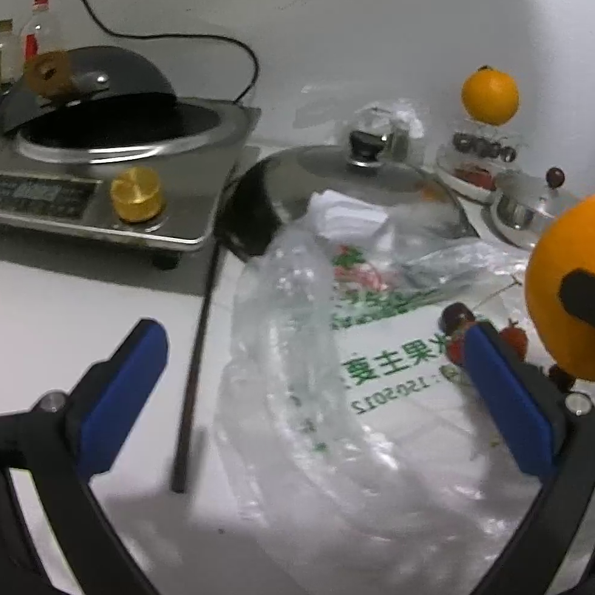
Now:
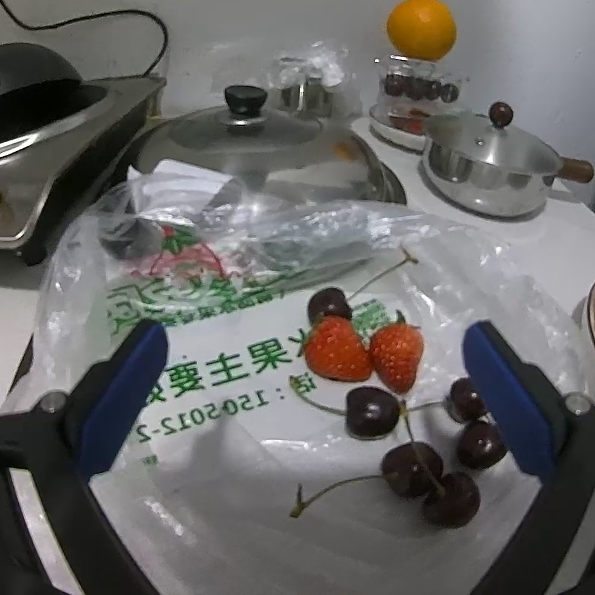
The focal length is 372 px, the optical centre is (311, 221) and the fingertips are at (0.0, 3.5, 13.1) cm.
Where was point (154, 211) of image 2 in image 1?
[333, 232]
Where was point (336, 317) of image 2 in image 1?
[467, 323]
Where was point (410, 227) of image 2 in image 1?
[518, 260]
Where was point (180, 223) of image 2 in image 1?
[355, 244]
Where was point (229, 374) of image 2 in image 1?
[394, 366]
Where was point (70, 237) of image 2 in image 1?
[290, 247]
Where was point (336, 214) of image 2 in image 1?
[468, 247]
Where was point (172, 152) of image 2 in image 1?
[315, 182]
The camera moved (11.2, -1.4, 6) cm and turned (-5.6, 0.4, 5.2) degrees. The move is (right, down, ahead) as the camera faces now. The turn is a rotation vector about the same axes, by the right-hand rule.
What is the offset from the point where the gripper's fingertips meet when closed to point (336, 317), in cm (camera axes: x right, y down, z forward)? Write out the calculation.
Match in image 1: (467, 323)
Lens distortion: too large to triangulate
Depth by eye ≈ 21.4 cm
Right of the camera = (x - centre x) × depth / focal length = (336 - 311) × 21.4 / 372 = 1.4 cm
Down from the camera = (y - centre y) × depth / focal length = (317 - 221) × 21.4 / 372 = 5.5 cm
Offset = (right, down, depth) - fingertips = (1.4, 5.5, 21.4) - (0.0, 3.5, 13.1) = (1.4, 2.0, 8.3) cm
Between the fingers? no
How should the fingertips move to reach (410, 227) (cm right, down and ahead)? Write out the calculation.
Match in image 1: (518, 260)
Lens distortion: too large to triangulate
Depth by eye ≈ 22.2 cm
Right of the camera = (x - centre x) × depth / focal length = (410 - 311) × 22.2 / 372 = 5.9 cm
Down from the camera = (y - centre y) × depth / focal length = (227 - 221) × 22.2 / 372 = 0.4 cm
Offset = (right, down, depth) - fingertips = (5.9, 0.4, 22.2) - (0.0, 3.5, 13.1) = (5.9, -3.1, 9.1) cm
Between the fingers? no
